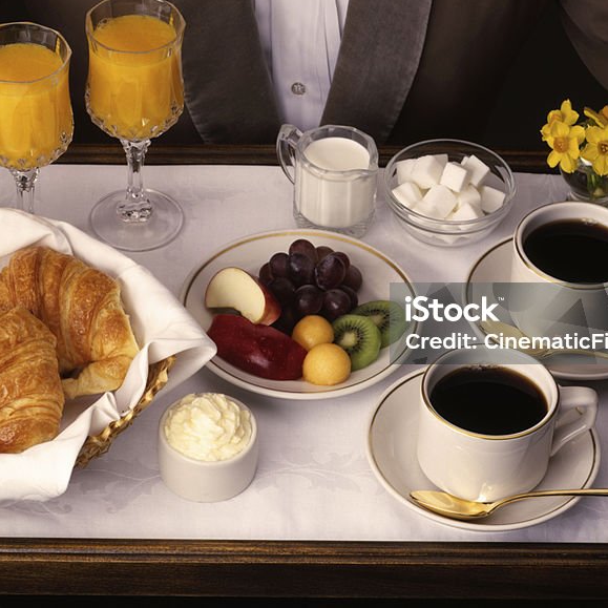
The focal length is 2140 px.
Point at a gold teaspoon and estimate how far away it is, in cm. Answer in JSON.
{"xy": [488, 508], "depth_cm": 120.0}
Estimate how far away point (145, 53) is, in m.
1.32
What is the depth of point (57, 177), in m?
1.43
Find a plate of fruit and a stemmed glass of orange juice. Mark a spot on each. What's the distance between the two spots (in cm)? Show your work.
Plate of fruit: at (298, 313), depth: about 130.8 cm
Stemmed glass of orange juice: at (134, 109), depth: about 133.2 cm
Difference in the image plane: about 16.2 cm
Depth difference = 133.2 - 130.8 = 2.4 cm
Distance = sqrt(difference in the image plane^2 + depth difference^2) = sqrt(16.2^2 + 2.4^2) = 16.4 cm
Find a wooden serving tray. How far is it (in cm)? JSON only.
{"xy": [305, 567], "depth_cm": 119.0}
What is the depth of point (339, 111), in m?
1.58
